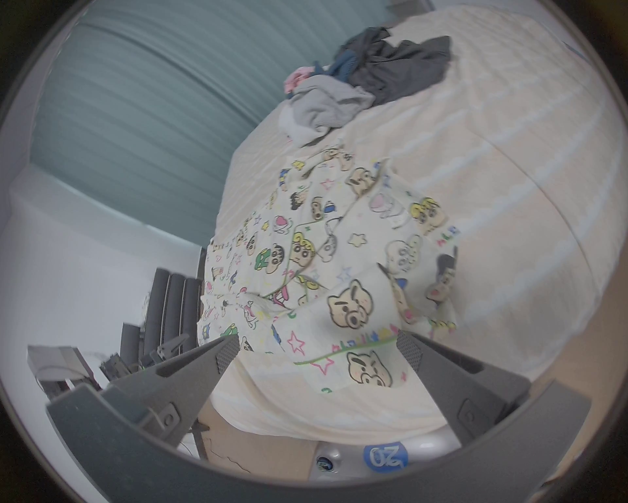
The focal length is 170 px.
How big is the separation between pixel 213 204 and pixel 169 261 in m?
0.82

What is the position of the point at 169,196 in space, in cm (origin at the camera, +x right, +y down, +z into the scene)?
(-150.4, -57.0, 139.4)

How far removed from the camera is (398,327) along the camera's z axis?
11.9cm

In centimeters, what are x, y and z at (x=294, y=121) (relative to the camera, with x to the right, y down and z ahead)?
(-4.7, -32.7, 36.2)

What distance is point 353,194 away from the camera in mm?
228

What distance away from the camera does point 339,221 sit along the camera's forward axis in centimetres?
23.8

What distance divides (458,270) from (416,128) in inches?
9.11

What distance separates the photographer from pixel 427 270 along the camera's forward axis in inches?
5.36

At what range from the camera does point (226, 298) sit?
13.56 inches

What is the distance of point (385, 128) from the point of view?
25.0cm

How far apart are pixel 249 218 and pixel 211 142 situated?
1.34 m

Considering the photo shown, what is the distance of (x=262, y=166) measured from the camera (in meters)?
0.55

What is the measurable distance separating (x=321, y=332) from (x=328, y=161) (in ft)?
0.92

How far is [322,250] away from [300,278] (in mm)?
51

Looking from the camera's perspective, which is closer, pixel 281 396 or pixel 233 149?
pixel 281 396

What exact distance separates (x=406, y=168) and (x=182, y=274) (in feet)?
7.15

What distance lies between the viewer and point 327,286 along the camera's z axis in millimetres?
217

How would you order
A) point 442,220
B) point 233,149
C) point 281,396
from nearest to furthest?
1. point 442,220
2. point 281,396
3. point 233,149

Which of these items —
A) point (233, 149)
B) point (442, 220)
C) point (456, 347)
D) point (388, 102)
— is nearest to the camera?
point (456, 347)

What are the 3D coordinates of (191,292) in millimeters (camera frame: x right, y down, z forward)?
(-1347, 448, 1595)

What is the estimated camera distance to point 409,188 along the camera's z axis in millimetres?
164

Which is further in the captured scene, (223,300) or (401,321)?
(223,300)

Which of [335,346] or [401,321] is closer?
[401,321]
